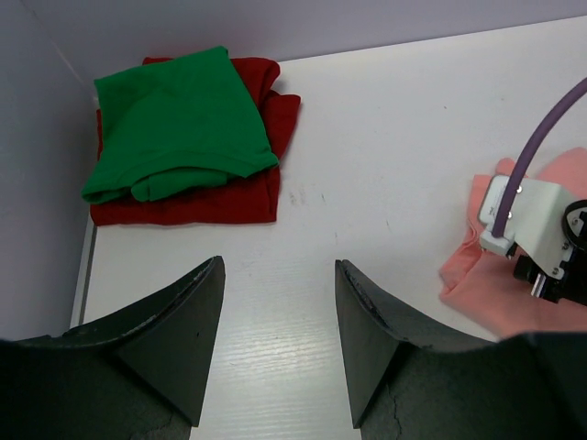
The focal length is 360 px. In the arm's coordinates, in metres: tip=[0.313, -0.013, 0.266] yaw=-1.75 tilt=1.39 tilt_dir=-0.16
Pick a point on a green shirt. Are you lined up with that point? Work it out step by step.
Green shirt: at (182, 123)
Spot straight below the gripper: (311, 358)
Error right in the picture: about -0.157 m
Error up in the picture: about 0.271 m
Picture right, in the arm's axes = (cos(yaw), sin(yaw)) = (cos(-1.75), sin(-1.75)) = (-0.178, -0.984)
Picture up, in the arm's axes = (-sin(yaw), cos(yaw)) = (0.984, -0.178)
Move = error right * picture right + error up * picture up = -0.157 * (-0.178, -0.984) + 0.271 * (0.984, -0.178) = (0.295, 0.106) m
New position = tip + move = (0.313, -0.013) + (0.295, 0.106) = (0.608, 0.093) m
Distance to move = sqrt(0.295^2 + 0.106^2) = 0.313 m
Lined up (within 0.02 m)? 0.313 >= 0.02, so no
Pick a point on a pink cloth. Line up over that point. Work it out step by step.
Pink cloth: at (481, 288)
Spot straight below the gripper: (311, 358)
Error right in the picture: about 0.176 m
Error up in the picture: about 0.062 m
Picture right, in the arm's axes = (cos(yaw), sin(yaw)) = (cos(-1.75), sin(-1.75)) = (-0.178, -0.984)
Picture up, in the arm's axes = (-sin(yaw), cos(yaw)) = (0.984, -0.178)
Move = error right * picture right + error up * picture up = 0.176 * (-0.178, -0.984) + 0.062 * (0.984, -0.178) = (0.030, -0.184) m
New position = tip + move = (0.313, -0.013) + (0.030, -0.184) = (0.343, -0.197) m
Distance to move = sqrt(0.030^2 + (-0.184)^2) = 0.186 m
Already lined up (within 0.02 m)? 0.186 >= 0.02, so no
